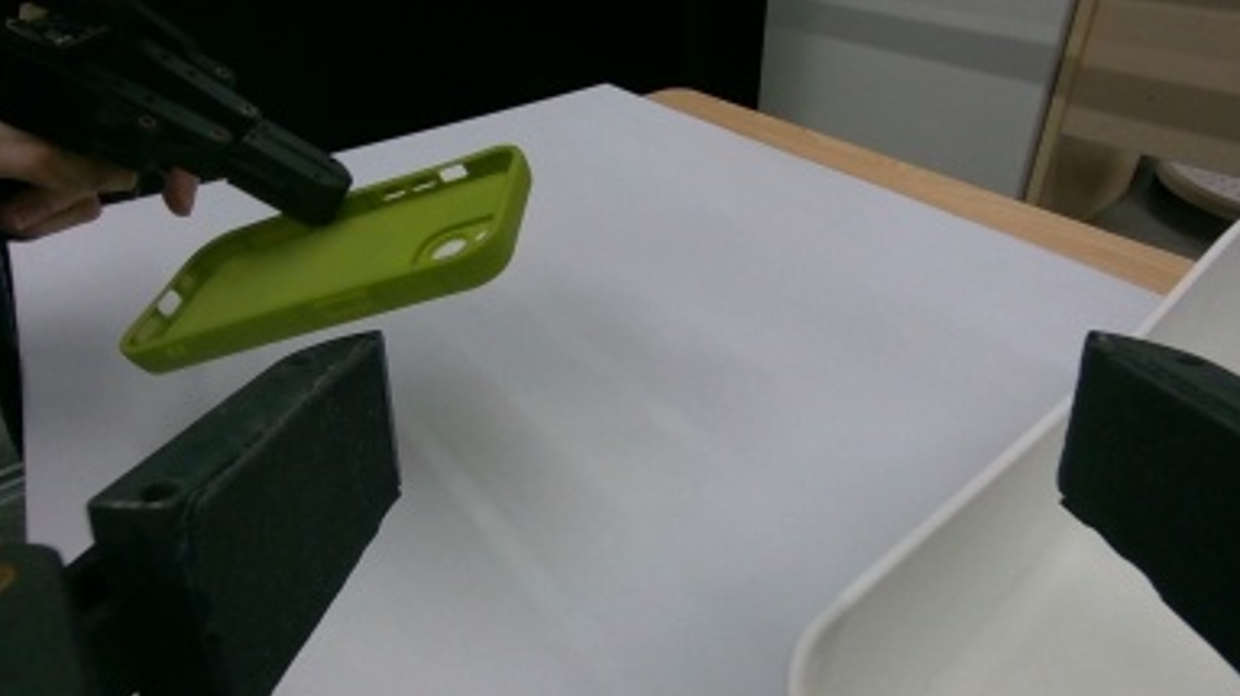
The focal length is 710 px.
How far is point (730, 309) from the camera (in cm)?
38.3
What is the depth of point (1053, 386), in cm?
32.2
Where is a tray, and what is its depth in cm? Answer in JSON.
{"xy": [998, 610], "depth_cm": 22.5}
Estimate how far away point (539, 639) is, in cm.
22.8
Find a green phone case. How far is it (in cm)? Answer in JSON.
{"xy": [283, 280], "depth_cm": 26.1}
